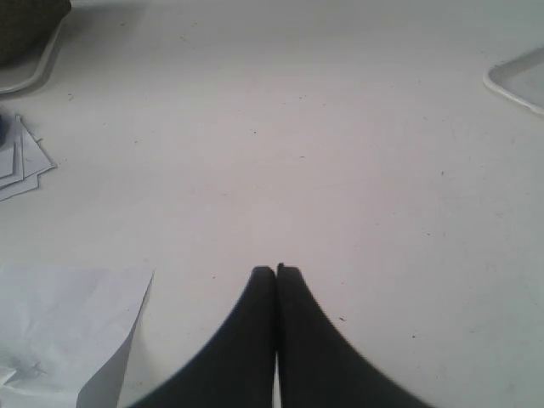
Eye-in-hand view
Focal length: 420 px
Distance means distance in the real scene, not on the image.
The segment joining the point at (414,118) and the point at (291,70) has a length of 15.1cm.
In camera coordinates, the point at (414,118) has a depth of 39.6cm.
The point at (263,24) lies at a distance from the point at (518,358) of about 47.7cm.
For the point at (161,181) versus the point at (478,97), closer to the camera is the point at (161,181).
